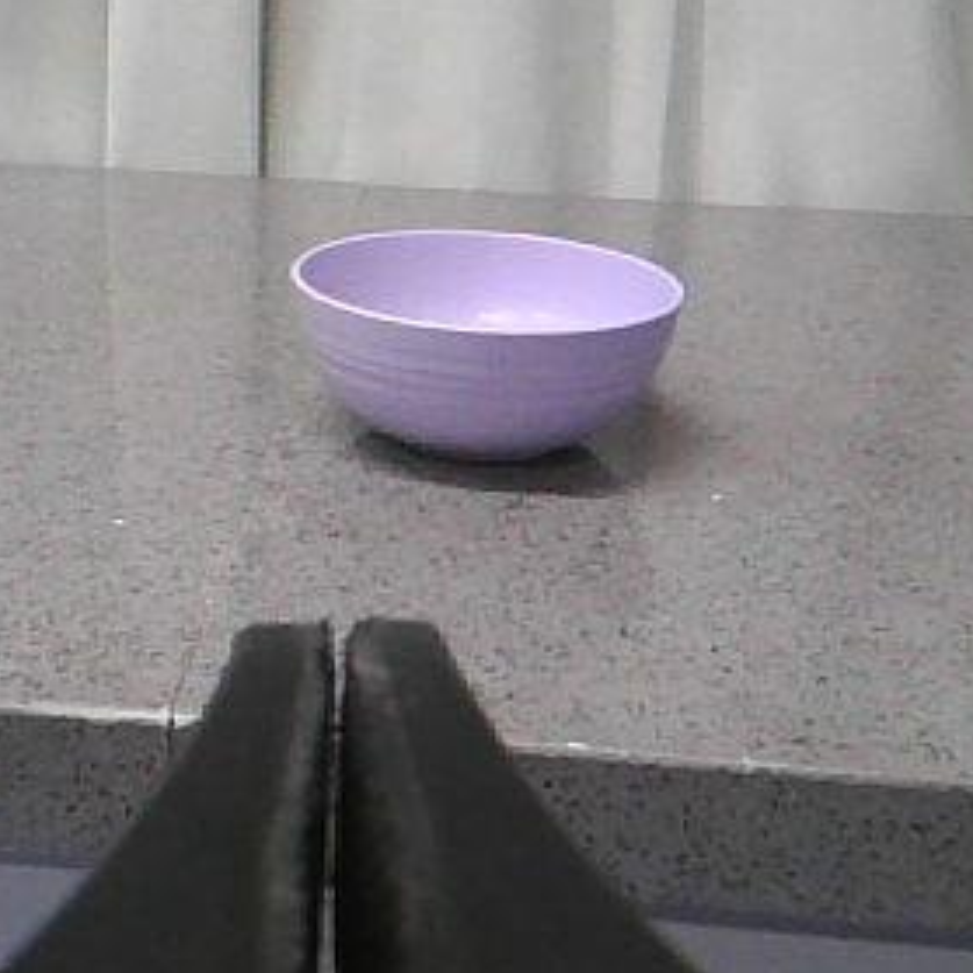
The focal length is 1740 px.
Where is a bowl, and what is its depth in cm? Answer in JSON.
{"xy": [486, 340], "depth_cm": 53.1}
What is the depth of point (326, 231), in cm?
90.8
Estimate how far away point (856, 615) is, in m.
0.484
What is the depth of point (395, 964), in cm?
8.5
